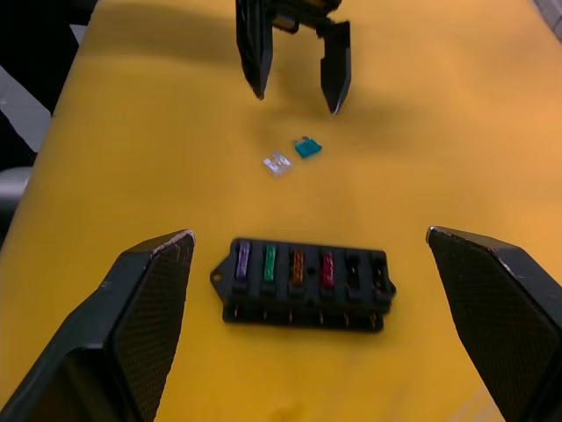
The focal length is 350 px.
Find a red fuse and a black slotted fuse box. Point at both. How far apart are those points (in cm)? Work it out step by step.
Red fuse: at (327, 259), depth ≈ 19.2 cm
Black slotted fuse box: at (279, 283), depth ≈ 18.6 cm
Difference across the image ≈ 2.9 cm
Depth difference = 19.2 − 18.6 = 0.6 cm
Straight-line distance = √(difference across the image² + depth difference²) = √(2.9² + 0.6²) = 3.0 cm
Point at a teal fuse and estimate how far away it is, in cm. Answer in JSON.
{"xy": [270, 251], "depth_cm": 19.2}
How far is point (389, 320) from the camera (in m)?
0.200
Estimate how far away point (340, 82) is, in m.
0.262
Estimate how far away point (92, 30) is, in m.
0.300
